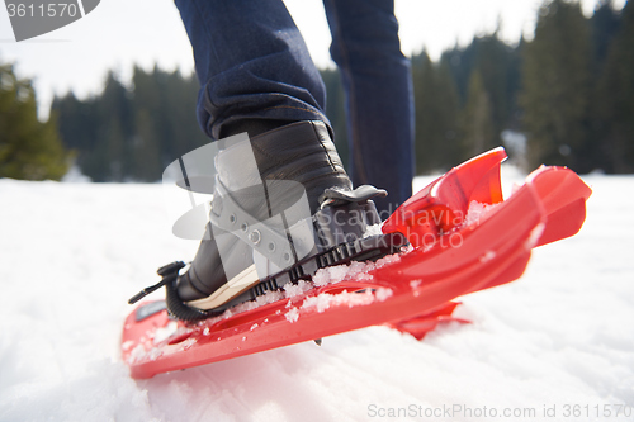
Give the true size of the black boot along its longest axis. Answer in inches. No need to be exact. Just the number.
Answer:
11
